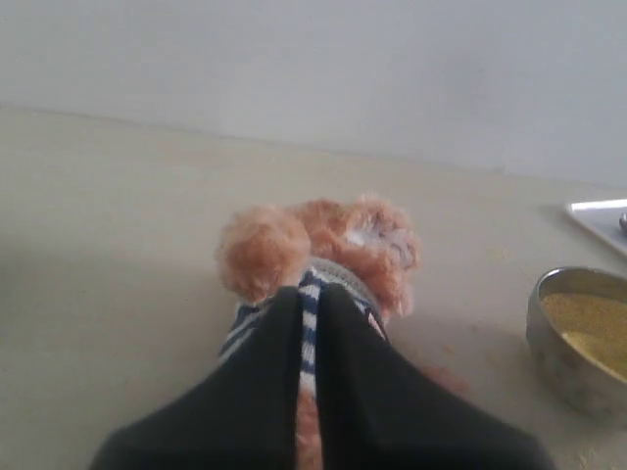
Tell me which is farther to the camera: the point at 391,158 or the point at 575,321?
the point at 391,158

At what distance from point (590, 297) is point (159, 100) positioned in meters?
0.564

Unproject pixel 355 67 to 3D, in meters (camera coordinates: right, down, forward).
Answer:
(0.059, -0.197, 0.652)

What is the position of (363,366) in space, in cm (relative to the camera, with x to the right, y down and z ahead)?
(0.9, 2.6, 8.1)

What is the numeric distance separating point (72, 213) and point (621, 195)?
2.489 ft

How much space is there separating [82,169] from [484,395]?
467mm

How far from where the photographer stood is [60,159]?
1.842 feet

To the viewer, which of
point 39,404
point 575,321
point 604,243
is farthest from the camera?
point 604,243

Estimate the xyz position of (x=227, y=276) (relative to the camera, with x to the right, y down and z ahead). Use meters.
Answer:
(-0.040, 0.031, 0.232)

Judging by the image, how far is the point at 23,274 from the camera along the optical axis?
390mm

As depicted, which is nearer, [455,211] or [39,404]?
[39,404]

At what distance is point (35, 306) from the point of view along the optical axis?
0.363m

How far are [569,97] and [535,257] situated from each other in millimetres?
275

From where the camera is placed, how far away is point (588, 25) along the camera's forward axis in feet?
2.055

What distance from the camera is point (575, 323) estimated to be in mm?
411

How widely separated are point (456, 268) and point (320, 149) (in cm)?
29.8

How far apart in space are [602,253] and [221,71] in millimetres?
528

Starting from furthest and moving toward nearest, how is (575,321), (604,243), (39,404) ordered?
(604,243) → (575,321) → (39,404)

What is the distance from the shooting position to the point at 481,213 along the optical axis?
2.027ft

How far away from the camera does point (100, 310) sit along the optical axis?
37.0 centimetres

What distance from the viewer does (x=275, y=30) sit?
62.3 cm

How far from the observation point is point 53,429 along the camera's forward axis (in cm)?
28.4

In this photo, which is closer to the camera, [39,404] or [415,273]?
[39,404]
